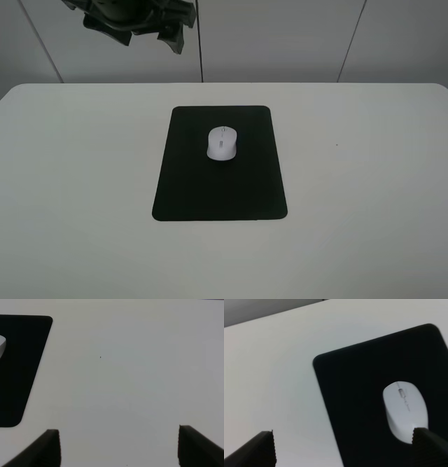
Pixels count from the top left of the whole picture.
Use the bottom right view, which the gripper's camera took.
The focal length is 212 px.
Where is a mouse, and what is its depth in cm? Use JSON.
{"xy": [405, 410], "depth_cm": 30.7}
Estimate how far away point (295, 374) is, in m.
0.343
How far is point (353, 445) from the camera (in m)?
0.322
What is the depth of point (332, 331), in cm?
36.0
